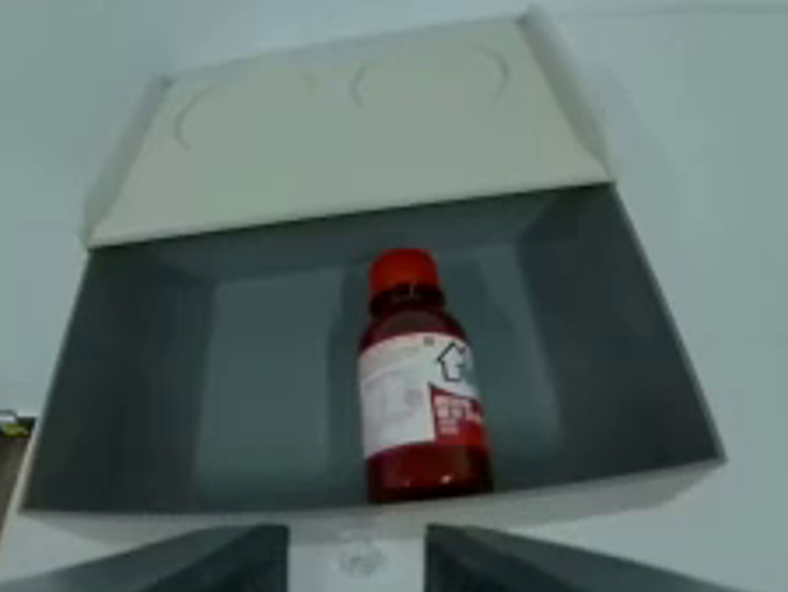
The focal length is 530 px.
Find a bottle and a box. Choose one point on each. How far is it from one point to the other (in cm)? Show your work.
Bottle: pixel (422, 387), depth ~ 17.0 cm
Box: pixel (183, 380), depth ~ 23.5 cm
Difference across the image ~ 10.2 cm
Depth difference = 23.5 - 17.0 = 6.5 cm
Distance = sqrt(difference across the image**2 + depth difference**2) = sqrt(10.2**2 + 6.5**2) = 12.1 cm
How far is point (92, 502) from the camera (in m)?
0.188
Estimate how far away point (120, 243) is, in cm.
23.7
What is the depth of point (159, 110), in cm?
27.0
